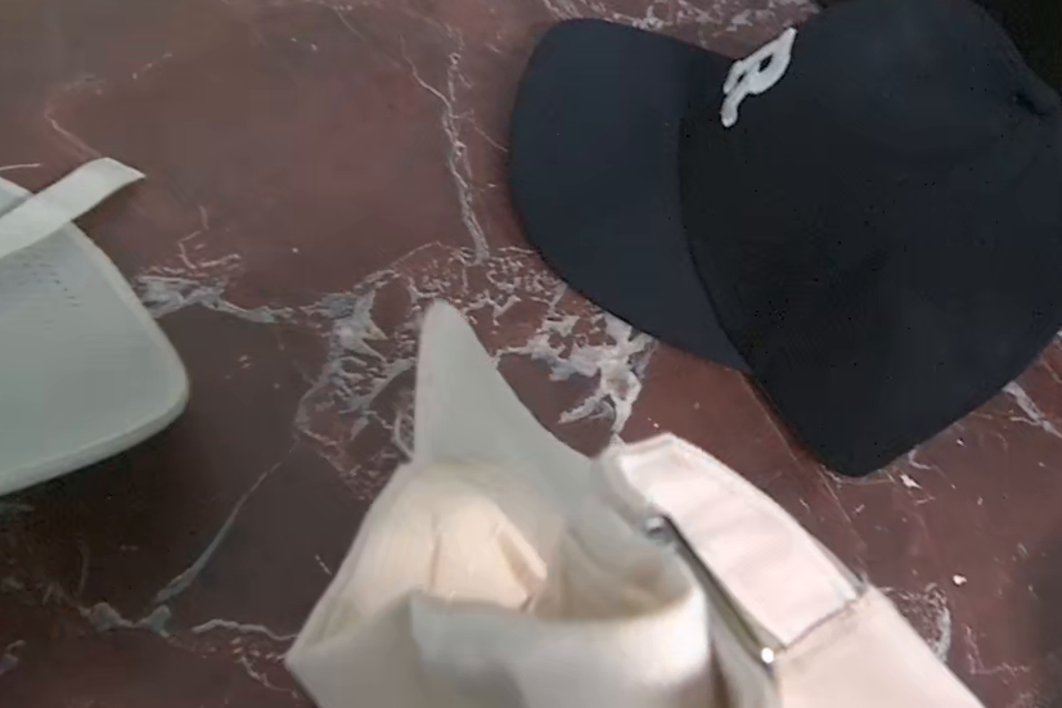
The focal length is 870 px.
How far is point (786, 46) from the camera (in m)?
0.34
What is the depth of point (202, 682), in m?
0.25
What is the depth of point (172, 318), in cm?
30.0
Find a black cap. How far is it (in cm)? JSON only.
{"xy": [838, 208], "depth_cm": 31.2}
